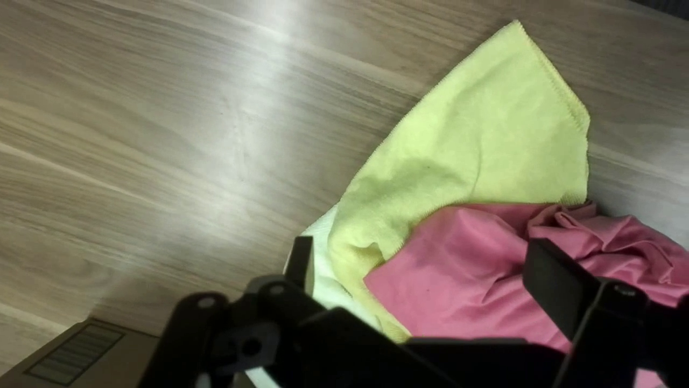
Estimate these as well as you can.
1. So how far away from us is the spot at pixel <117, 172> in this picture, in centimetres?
I'd say 36.3 cm.
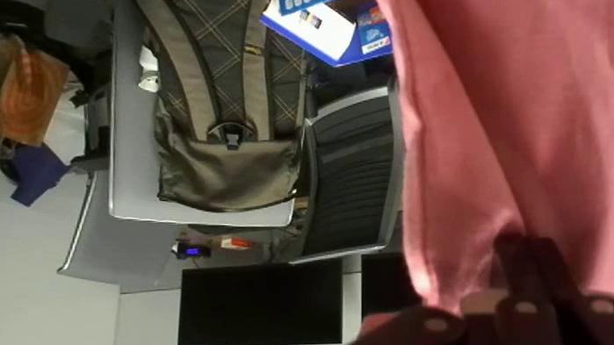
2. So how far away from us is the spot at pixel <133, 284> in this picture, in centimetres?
I'd say 255.8 cm.
